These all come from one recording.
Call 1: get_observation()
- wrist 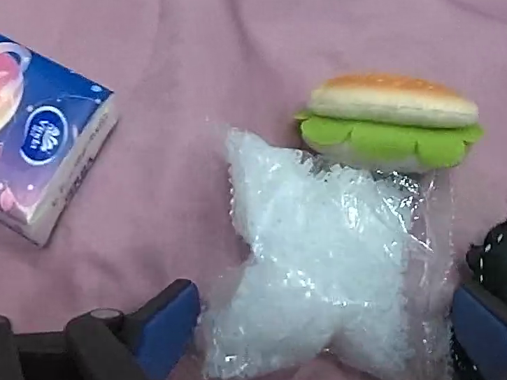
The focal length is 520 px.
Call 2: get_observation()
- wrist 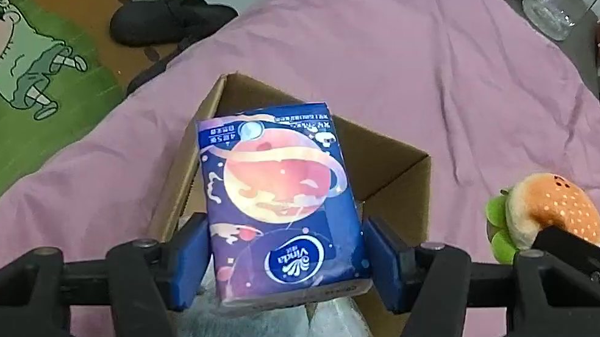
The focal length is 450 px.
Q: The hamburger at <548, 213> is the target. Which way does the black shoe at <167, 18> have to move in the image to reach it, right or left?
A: Right
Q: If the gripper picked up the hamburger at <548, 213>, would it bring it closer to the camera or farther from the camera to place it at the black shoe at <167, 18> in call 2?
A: Farther
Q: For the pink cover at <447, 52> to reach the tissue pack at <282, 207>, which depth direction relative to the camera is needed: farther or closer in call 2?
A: Closer
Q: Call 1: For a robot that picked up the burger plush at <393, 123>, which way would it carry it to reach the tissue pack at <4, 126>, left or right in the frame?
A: Left
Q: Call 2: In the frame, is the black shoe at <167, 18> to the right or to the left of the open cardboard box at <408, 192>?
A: Left
